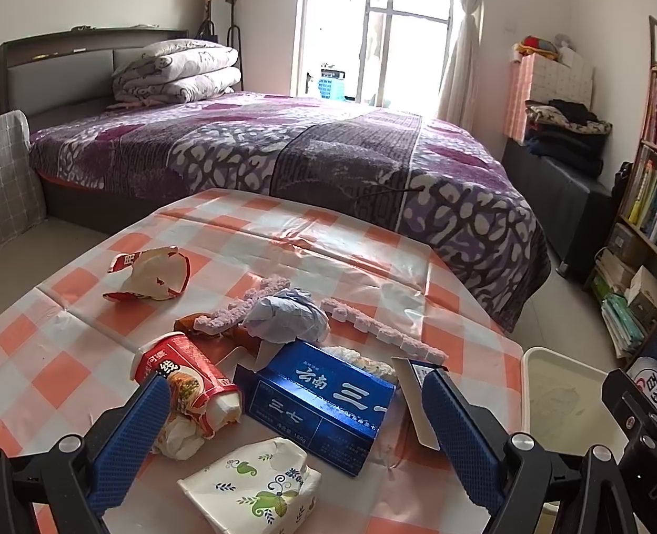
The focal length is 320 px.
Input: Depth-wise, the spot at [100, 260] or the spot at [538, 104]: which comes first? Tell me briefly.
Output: The spot at [100, 260] is nearer the lens.
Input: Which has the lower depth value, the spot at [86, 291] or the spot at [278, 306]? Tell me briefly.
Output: Pretty sure it's the spot at [278, 306].
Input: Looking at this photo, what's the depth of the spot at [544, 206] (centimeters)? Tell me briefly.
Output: I'd estimate 132.6 cm.
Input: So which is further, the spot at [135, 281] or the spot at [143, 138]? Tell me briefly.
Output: That's the spot at [143, 138].
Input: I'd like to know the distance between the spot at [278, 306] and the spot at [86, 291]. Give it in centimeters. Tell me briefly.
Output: 27.3 cm or so.
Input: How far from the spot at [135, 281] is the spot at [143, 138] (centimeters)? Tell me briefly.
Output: Estimated: 60.3 cm.
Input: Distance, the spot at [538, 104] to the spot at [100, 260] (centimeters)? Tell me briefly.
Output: Just about 209.4 cm.
